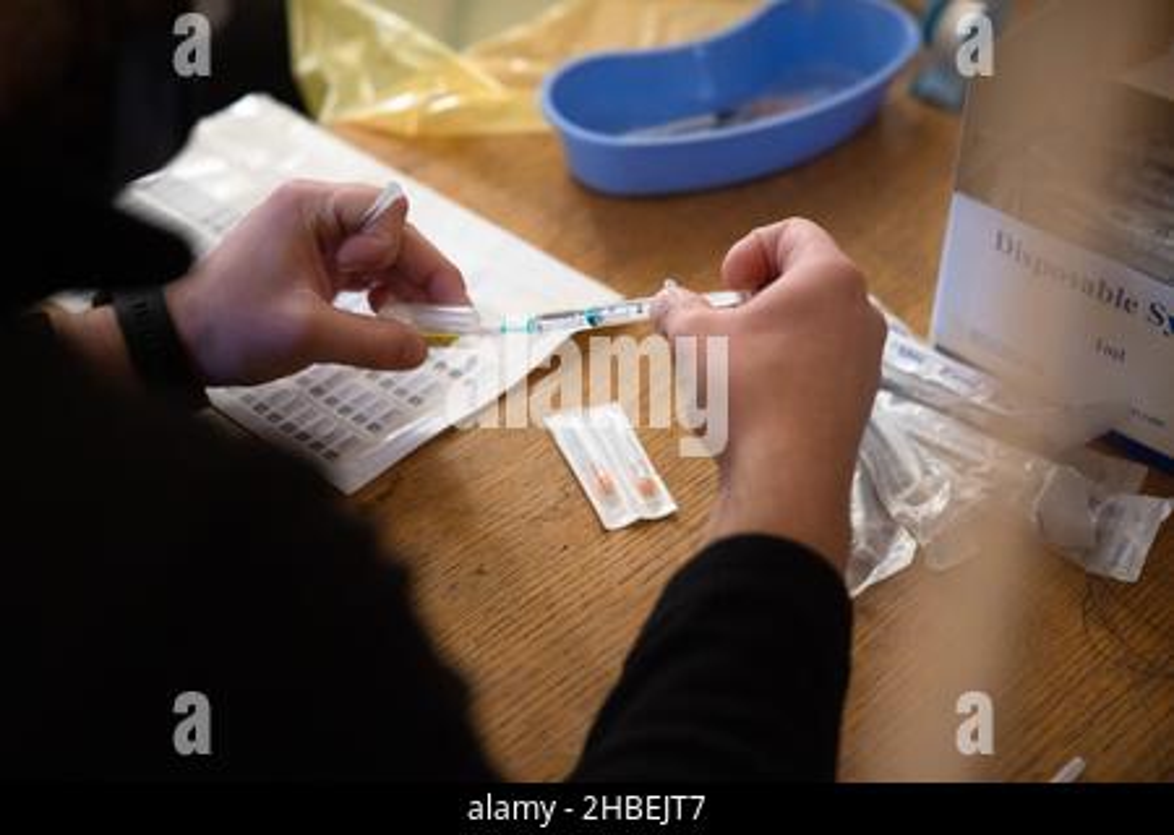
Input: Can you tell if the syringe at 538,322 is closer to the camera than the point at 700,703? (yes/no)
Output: no
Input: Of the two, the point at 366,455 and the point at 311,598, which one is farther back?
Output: My answer is the point at 366,455.
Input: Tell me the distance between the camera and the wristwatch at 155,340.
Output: Estimated at 36.1 inches.
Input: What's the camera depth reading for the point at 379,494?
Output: Depth: 36.2 inches.
